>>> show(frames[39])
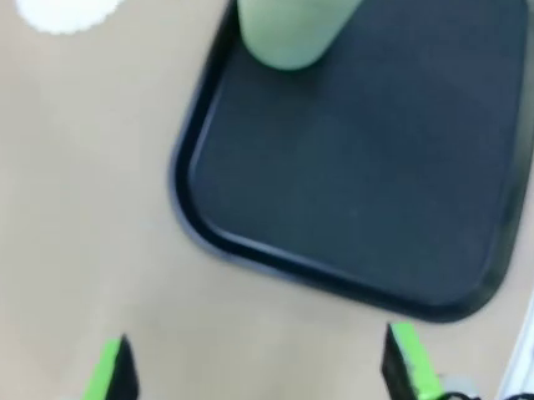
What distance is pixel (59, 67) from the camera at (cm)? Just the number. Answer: 30.5
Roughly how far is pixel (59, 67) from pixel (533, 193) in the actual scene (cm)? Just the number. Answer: 38.4
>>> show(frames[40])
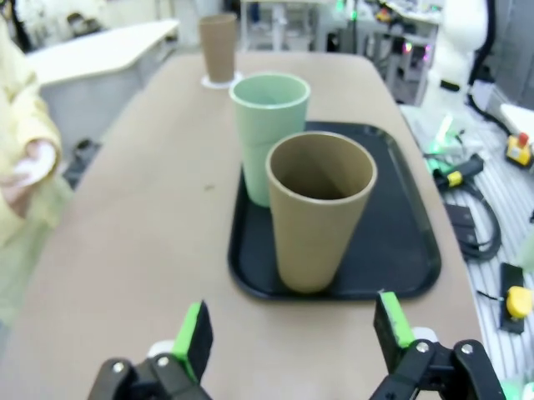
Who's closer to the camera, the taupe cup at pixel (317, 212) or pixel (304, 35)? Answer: taupe cup at pixel (317, 212)
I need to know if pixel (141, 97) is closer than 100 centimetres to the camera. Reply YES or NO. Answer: YES
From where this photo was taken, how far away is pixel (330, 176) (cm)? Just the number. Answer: 28.5
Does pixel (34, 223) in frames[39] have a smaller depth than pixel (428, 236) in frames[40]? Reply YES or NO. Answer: YES
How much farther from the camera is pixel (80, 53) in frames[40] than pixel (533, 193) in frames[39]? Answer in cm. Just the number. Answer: 72.8
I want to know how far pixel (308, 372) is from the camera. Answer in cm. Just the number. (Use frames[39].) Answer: 31.0
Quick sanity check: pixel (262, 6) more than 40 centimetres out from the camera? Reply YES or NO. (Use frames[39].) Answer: NO
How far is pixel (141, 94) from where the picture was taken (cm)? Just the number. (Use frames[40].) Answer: 66.3
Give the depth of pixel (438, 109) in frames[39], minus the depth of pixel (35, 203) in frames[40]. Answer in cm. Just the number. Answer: -16.5
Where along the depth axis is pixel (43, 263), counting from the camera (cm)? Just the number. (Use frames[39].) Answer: 29.6
